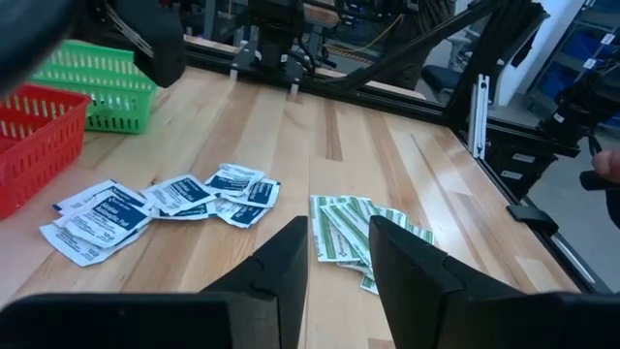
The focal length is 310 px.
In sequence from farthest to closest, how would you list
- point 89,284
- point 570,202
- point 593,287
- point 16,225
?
1. point 570,202
2. point 593,287
3. point 16,225
4. point 89,284

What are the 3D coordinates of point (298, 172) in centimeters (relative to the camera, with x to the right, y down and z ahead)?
(-1.5, -0.6, 35.5)

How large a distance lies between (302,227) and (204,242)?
0.173 meters

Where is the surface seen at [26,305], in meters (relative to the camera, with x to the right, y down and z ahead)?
(-0.032, 0.014, 0.035)

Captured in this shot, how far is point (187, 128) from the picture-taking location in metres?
0.375

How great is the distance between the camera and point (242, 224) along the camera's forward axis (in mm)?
267

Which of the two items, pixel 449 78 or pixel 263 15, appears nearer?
pixel 263 15

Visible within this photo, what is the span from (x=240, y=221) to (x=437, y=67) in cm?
280.9

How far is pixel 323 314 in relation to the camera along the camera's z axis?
0.218 meters

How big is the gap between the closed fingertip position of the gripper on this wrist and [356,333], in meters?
0.136

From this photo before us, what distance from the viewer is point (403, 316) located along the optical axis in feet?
0.256

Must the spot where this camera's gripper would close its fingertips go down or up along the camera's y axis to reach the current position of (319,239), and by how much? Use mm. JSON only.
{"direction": "down", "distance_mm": 35}

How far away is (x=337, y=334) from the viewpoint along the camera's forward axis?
20.8 cm

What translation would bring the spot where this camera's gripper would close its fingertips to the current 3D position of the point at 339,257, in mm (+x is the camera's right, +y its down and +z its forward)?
(12, 46, 148)

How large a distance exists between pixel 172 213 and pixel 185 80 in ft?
1.007

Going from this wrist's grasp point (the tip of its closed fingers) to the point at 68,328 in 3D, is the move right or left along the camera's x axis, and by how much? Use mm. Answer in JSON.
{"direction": "left", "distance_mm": 38}

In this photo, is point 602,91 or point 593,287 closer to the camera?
point 593,287

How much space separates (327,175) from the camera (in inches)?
14.32

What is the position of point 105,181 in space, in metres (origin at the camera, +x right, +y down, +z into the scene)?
(-0.180, 0.004, 0.271)

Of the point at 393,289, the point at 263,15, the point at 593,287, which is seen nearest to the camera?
the point at 393,289

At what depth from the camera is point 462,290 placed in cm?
5.9

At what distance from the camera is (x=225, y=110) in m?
0.440

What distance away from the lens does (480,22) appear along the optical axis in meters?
0.571

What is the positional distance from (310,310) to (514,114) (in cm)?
399.2

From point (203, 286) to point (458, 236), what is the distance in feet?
0.837

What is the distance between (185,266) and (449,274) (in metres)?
0.203

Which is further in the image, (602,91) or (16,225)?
(602,91)
